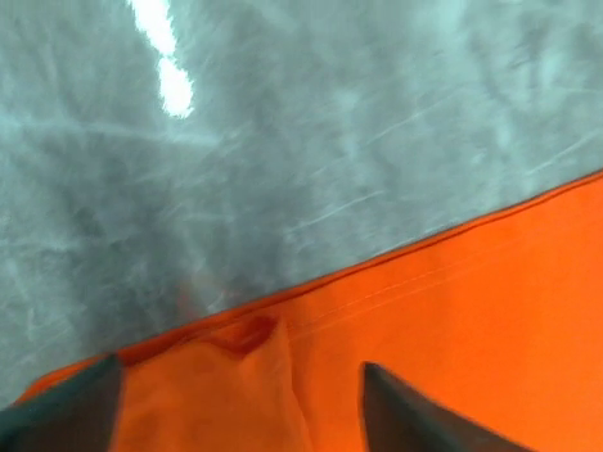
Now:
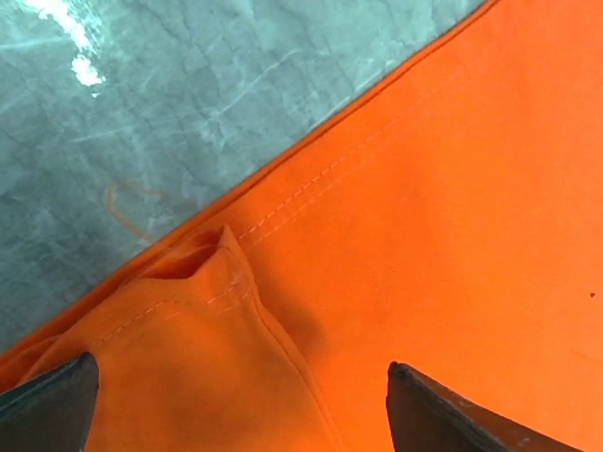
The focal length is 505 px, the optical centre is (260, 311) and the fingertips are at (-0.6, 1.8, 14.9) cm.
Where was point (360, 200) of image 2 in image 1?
[400, 323]
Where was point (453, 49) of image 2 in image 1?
[511, 223]
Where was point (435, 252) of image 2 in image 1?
[451, 382]
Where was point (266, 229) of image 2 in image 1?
[314, 326]
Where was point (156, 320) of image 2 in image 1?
[200, 375]
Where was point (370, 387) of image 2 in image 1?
out of view
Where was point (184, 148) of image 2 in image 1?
[269, 244]
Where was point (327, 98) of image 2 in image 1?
[396, 233]
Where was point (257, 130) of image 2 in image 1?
[332, 245]
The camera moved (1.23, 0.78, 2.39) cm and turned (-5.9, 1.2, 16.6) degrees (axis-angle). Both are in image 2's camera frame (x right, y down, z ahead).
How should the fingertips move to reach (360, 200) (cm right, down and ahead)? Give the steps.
Match in image 1: (400, 323)
Lens distortion: small
Corrected for the turn = (400, 323) rotated by (5.9, -1.2, -16.6) degrees = (380, 233)
Disparity in y = 233 - 200 = 33 px
Pixels from centre = 233 - 311 = -78 px
Depth = (focal length * move down - pixels from centre * move ahead) / disparity = (505 * 0.78 - (-78) * 2.39) / 33 = (393.9 - (-186.42)) / 33 = 580.32 / 33 = 17.6 cm
Right of the camera = (x - centre x) * depth / focal length = (360 - 260) * 17.6 / 505 = 3.5 cm
Down from the camera = (y - centre y) * depth / focal length = (200 - 311) * 17.6 / 505 = -3.9 cm
Offset = (right, down, depth) - fingertips = (3.5, -3.9, 17.6) - (-0.6, 1.8, 14.9) = (4.1, -5.7, 2.7) cm
Between the fingers? no
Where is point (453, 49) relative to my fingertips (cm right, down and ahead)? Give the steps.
Match in image 1: (511, 223)
Lens distortion: small
Corrected for the turn = (511, 223) rotated by (5.9, -1.2, -16.6) degrees = (462, 101)
Disparity in y = 101 - 49 = 52 px
Pixels from centre = 101 - 311 = -210 px
Depth = (focal length * move down - pixels from centre * move ahead) / disparity = (505 * 0.78 - (-210) * 2.39) / 52 = (393.9 - (-501.9)) / 52 = 895.8 / 52 = 17.2 cm
Right of the camera = (x - centre x) * depth / focal length = (453 - 260) * 17.2 / 505 = 6.6 cm
Down from the camera = (y - centre y) * depth / focal length = (49 - 311) * 17.2 / 505 = -8.9 cm
Offset = (right, down, depth) - fingertips = (6.6, -8.9, 17.2) - (-0.6, 1.8, 14.9) = (7.2, -10.7, 2.3) cm
Between the fingers? no
